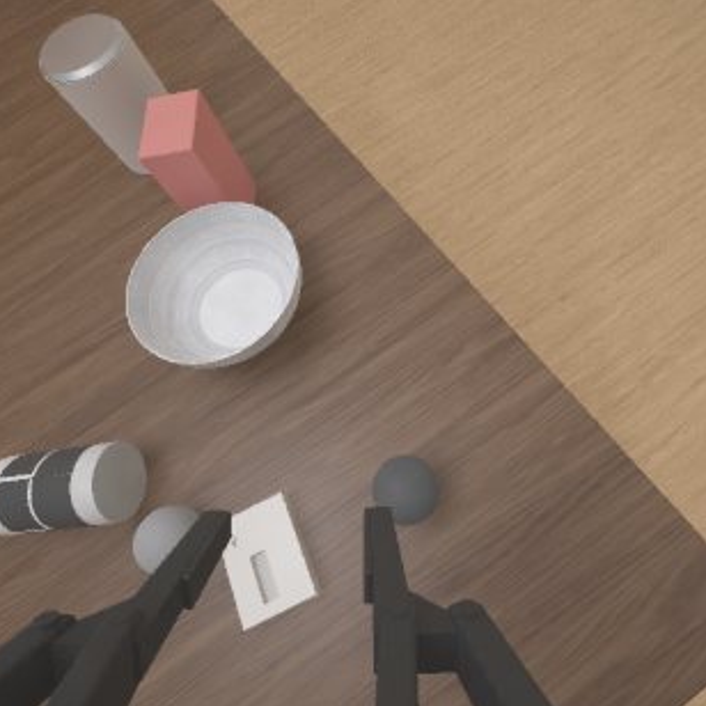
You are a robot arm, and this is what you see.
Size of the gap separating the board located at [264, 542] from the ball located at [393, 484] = 0.058 metres
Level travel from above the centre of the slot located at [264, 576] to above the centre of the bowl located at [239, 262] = 0.202 metres
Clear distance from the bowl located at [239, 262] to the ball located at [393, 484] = 0.114 metres
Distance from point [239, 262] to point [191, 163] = 0.087 metres
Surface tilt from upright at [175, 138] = 89°
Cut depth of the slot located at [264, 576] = 0.008 metres
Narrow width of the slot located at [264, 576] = 0.011 metres
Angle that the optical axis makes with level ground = 66°
